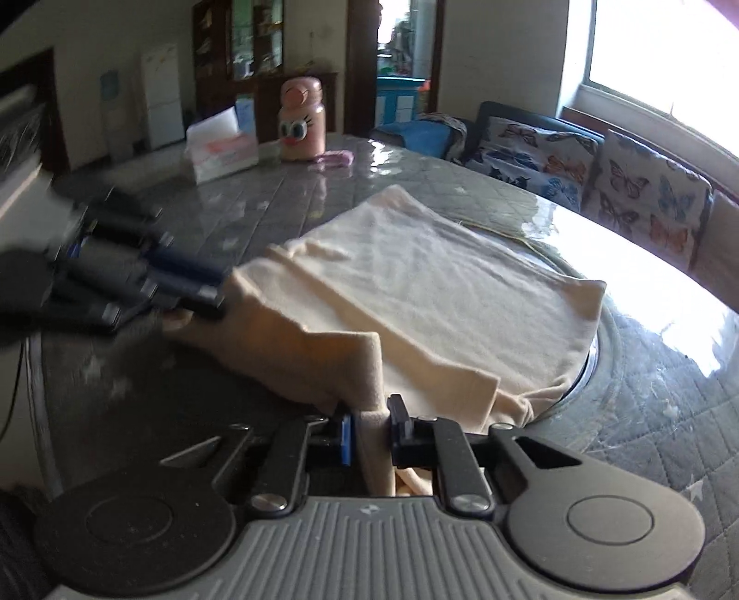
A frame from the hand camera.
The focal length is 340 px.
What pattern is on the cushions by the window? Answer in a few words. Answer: Colourful butterflies on white
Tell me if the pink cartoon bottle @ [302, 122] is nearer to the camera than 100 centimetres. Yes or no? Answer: yes
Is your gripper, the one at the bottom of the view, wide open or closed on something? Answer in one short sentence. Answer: It is closed on a fold of cream fabric.
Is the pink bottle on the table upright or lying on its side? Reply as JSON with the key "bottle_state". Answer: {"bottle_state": "upright"}
